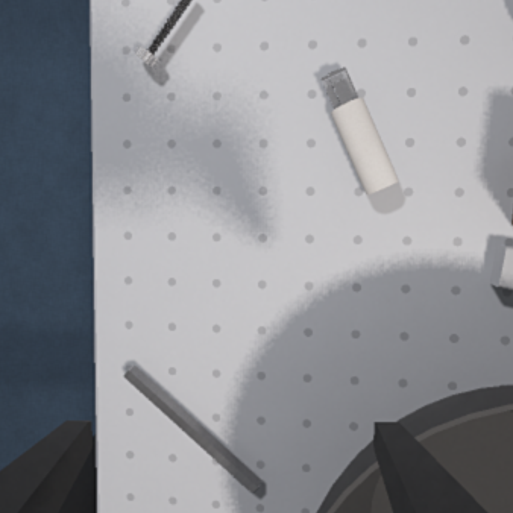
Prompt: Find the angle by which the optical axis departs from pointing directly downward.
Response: About 10°.

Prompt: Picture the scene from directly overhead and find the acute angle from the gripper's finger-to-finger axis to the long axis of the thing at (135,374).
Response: About 41°.

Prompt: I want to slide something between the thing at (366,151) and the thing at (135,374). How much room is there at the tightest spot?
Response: About 0.13 m.

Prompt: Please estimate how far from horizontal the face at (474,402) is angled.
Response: About 82°.

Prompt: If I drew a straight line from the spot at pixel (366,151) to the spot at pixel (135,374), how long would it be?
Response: About 0.15 m.

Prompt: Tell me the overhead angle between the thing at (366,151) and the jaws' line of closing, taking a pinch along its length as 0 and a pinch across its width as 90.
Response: About 66°.

